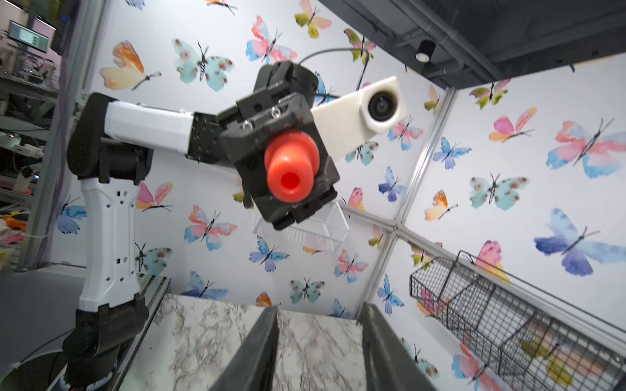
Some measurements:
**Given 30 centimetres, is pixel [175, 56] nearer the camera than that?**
no

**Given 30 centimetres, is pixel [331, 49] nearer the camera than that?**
no

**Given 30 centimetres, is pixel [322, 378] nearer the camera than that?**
no

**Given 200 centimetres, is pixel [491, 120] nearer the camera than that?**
yes

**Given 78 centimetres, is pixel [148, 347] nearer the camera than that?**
yes

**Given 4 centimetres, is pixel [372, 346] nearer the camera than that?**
no

